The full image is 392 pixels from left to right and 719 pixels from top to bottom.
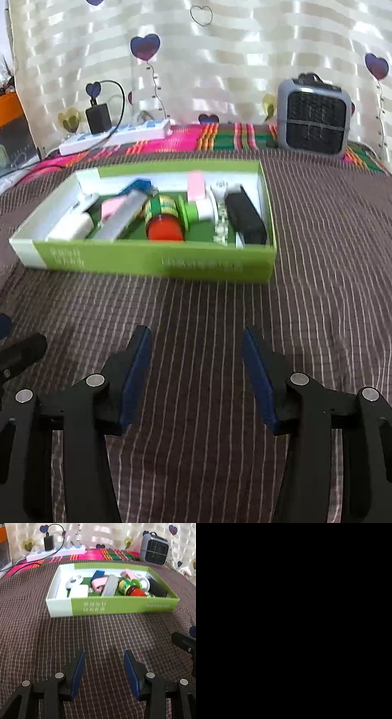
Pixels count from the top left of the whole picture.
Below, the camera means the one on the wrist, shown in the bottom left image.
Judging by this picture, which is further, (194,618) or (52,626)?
(194,618)

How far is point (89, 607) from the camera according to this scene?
0.567ft

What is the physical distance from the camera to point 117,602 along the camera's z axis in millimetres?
172

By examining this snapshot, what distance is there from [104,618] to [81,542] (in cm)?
46.7

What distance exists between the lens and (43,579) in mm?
261

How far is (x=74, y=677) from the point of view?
0.074 metres

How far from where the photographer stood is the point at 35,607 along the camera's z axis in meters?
0.193

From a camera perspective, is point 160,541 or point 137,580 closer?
point 137,580

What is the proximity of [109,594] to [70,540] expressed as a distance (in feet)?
1.428

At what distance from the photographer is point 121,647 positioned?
15.3 centimetres

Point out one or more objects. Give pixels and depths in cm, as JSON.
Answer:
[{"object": "checked bench", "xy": [29, 636], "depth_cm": 15.3}]

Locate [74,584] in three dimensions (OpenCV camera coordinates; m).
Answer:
(-0.047, -0.071, 0.214)

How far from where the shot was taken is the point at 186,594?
275 millimetres

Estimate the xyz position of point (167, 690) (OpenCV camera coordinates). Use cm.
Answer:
(4.6, 4.6, 5.6)

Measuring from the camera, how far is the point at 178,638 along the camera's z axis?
0.117 metres

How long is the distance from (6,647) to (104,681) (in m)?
0.154

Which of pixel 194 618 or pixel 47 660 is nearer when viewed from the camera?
pixel 47 660

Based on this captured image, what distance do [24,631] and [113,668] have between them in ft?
0.478
